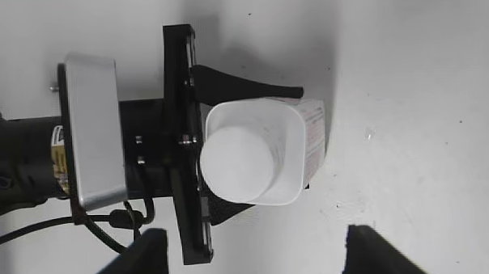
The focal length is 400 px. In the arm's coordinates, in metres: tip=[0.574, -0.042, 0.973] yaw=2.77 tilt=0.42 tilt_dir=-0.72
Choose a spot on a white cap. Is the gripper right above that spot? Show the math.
White cap: at (236, 158)
Spot straight below the gripper: (354, 138)
Error right in the picture ≈ -0.035 m
Error up in the picture ≈ 0.013 m (measured parallel to the ground, though from here the point appears below the landing spot)
Picture right, in the arm's axes = (cos(yaw), sin(yaw)) = (cos(2.77), sin(2.77)) = (-0.932, 0.363)
Picture up, in the arm's axes = (-sin(yaw), cos(yaw)) = (-0.363, -0.932)
Move = error right × picture right + error up × picture up = -0.035 × (-0.932, 0.363) + 0.013 × (-0.363, -0.932) = (0.028, -0.025) m
Goal = tip + move = (0.574, -0.042) + (0.028, -0.025) = (0.602, -0.067) m
Length of the move = √(0.028² + (-0.025)²) = 0.038 m
Lined up (within 0.02 m)? 0.038 ≥ 0.02, so no
